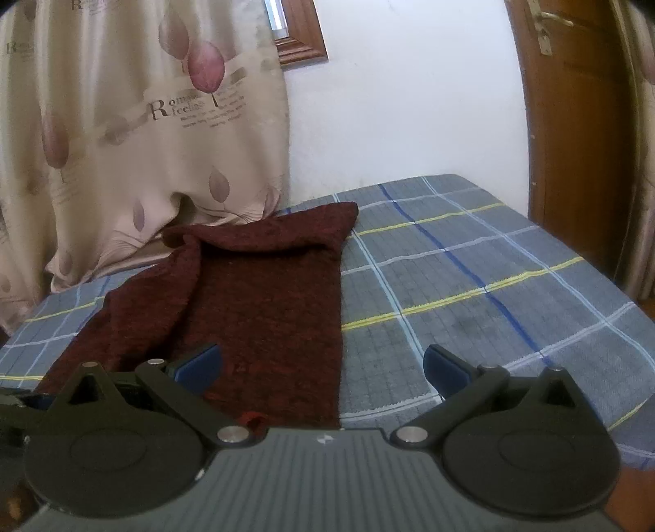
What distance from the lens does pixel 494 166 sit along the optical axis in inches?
25.51

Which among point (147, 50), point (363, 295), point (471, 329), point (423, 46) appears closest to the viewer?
point (471, 329)

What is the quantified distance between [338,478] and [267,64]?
0.659 meters

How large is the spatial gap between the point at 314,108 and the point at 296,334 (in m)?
0.508

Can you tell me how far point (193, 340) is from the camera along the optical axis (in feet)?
0.998

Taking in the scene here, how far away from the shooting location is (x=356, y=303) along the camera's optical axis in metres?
0.338

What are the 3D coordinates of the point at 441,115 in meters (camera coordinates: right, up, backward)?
(0.266, 0.366, -0.588)

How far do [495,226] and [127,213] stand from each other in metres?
0.801

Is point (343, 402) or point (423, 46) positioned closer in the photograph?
point (343, 402)

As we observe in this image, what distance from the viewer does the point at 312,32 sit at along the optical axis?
0.477 m

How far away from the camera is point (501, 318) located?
0.859 feet

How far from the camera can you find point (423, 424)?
0.059m

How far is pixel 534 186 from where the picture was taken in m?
0.658

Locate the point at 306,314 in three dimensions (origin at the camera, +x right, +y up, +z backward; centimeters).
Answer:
(-1.9, -4.0, -31.0)

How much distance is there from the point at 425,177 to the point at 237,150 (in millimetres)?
427

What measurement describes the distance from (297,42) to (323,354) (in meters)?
0.597

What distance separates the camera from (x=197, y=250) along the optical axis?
1.492 feet

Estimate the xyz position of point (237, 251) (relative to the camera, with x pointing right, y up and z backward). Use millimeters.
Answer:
(-142, 39, -477)

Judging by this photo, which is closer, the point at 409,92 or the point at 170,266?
the point at 170,266

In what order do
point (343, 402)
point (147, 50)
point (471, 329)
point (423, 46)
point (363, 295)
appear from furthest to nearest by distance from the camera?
point (423, 46) > point (147, 50) > point (363, 295) > point (471, 329) > point (343, 402)

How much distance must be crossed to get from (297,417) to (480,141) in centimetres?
71.8

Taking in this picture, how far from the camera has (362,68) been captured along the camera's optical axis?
0.535m
